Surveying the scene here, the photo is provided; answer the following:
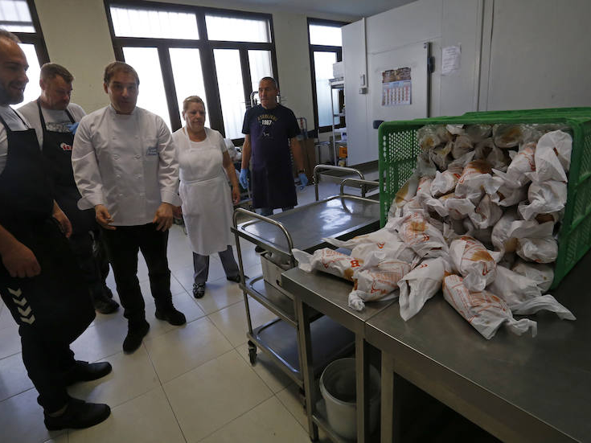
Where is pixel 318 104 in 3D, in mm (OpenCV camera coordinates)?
(417, -2120, 6172)

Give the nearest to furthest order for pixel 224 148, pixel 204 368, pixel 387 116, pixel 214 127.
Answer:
pixel 204 368, pixel 224 148, pixel 387 116, pixel 214 127

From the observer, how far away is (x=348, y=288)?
0.93 meters

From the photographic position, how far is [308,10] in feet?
18.0

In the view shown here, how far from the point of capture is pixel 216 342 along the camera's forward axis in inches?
76.4

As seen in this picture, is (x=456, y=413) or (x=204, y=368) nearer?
(x=456, y=413)

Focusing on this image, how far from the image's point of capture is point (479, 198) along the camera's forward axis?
0.87 m

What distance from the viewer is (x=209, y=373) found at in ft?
5.61

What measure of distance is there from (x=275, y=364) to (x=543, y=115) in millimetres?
1501

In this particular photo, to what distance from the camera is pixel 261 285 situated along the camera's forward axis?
1.82m

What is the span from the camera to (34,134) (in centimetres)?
123

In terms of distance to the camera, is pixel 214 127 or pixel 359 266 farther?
pixel 214 127

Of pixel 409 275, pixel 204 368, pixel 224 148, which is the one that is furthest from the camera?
pixel 224 148

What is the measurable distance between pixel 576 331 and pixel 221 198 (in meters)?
1.95

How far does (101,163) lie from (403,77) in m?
2.45

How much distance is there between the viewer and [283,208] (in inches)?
114

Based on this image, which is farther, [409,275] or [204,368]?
[204,368]

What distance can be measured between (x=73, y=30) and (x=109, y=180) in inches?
123

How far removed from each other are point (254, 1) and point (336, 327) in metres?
4.83

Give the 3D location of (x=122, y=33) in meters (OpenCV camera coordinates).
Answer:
(-2.10, -2.29, 4.03)

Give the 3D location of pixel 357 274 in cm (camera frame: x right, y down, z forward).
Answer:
(16, 14, 87)

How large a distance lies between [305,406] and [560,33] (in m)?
2.48

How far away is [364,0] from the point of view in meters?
5.35
